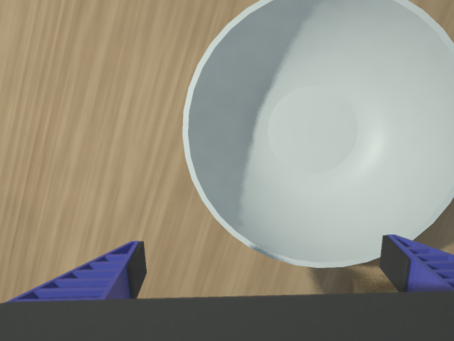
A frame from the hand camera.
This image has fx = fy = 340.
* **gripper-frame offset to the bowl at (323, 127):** 5 cm to the right; 3 cm up; 10 cm forward
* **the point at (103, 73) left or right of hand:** left
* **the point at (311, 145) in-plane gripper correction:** 4 cm to the right; 2 cm up
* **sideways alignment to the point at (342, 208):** 6 cm to the right
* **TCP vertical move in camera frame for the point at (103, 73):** up
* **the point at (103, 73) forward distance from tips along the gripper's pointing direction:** 13 cm
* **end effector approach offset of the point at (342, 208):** 8 cm
